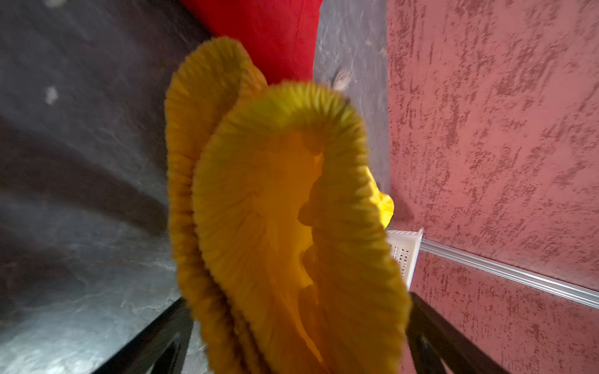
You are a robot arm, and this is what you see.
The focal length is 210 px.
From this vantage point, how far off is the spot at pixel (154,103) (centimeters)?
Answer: 9.9 centimeters or so.
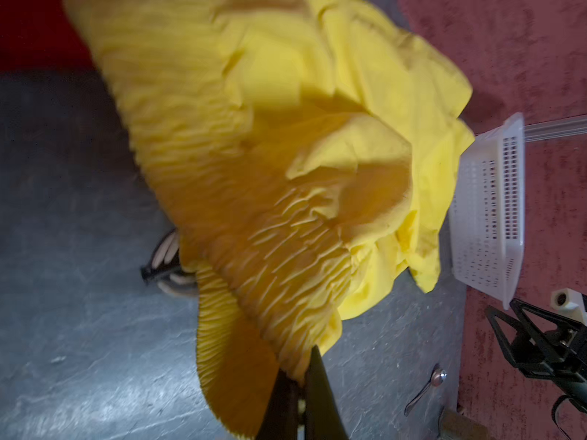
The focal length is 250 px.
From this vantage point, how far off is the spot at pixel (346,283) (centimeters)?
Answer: 10.7 centimeters or so.
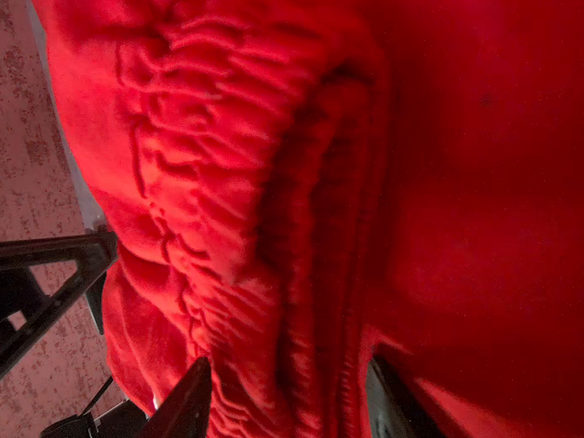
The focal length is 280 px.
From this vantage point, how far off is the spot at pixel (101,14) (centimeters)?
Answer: 7.2 centimeters or so.
